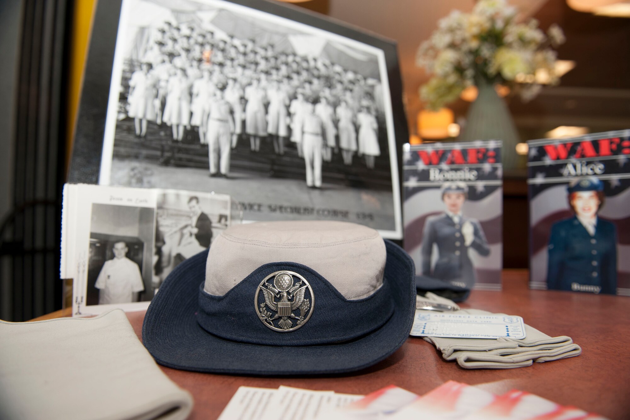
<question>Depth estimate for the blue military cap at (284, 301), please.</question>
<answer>Around 35.9 centimeters.</answer>
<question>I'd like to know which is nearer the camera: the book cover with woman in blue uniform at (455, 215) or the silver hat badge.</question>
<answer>The silver hat badge.</answer>
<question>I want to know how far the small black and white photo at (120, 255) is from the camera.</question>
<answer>Around 46.8 centimeters.</answer>
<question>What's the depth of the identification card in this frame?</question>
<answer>Around 41.3 centimeters.</answer>
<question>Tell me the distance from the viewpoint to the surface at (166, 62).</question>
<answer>Around 58.8 centimeters.</answer>
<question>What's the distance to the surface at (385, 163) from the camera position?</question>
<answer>Around 70.2 centimeters.</answer>
